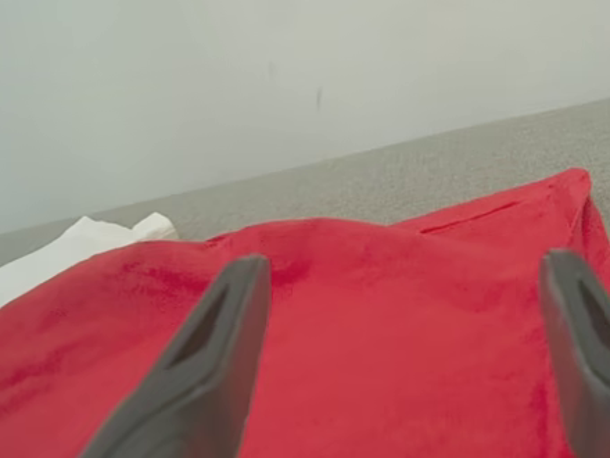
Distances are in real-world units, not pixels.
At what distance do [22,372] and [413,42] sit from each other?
421 mm

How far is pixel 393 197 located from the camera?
0.382 metres

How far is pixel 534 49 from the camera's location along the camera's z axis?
580 millimetres

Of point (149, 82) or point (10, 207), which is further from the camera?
point (10, 207)

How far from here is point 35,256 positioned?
1.518ft

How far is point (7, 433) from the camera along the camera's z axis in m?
0.296

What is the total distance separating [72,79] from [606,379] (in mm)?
662

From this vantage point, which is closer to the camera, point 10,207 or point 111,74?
point 111,74

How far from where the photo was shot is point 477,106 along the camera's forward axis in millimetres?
611

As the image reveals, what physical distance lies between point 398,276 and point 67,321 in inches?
6.02

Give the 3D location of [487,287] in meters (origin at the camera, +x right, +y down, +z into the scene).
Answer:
(0.074, 0.023, 0.267)

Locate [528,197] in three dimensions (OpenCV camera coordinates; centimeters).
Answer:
(10.6, -1.6, 31.0)

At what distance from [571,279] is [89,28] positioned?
62.3 cm

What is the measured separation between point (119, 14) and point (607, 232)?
49.5 centimetres

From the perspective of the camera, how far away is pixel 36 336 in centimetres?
32.7

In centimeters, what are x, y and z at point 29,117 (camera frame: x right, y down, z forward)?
(-25.4, -10.5, 69.8)

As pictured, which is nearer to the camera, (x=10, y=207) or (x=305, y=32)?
(x=305, y=32)

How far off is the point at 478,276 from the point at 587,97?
39.1 cm

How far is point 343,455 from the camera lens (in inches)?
8.83

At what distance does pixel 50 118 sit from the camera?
69.5cm

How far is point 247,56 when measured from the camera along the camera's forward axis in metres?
0.633
